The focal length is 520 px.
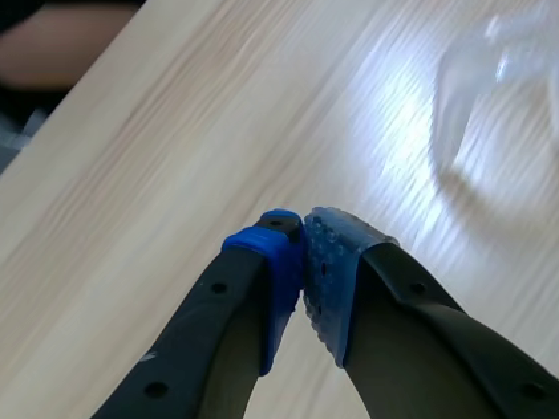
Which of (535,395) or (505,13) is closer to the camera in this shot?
(535,395)

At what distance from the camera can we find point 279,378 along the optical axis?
10.59 inches

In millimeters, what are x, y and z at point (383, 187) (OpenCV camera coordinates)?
(57, -12, 294)

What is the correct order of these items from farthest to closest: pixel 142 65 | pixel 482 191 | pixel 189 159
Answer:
pixel 142 65
pixel 189 159
pixel 482 191

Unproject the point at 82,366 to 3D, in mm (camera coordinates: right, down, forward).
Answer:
(-120, 96, 314)

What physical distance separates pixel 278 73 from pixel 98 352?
21.5cm

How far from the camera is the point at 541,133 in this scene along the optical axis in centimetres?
27.4

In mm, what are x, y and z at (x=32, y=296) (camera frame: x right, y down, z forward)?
(-170, 60, 352)

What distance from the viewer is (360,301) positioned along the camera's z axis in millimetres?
95

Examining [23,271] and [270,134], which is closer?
[270,134]

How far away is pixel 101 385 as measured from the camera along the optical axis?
0.30 meters

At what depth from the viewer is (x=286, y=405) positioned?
10.33 inches

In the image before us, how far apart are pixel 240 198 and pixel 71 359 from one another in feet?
0.48

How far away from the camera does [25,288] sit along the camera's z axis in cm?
35.7

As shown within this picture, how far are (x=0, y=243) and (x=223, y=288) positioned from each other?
14.15 inches

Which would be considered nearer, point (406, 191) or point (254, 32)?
point (406, 191)

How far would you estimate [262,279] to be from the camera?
9.5cm

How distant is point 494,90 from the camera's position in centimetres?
29.4

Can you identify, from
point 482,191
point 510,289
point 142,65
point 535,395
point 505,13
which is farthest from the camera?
point 142,65

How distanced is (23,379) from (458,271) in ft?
0.89

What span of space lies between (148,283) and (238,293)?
0.825 feet

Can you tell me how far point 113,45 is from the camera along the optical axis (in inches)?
17.14

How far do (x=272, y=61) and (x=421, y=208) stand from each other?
154 mm
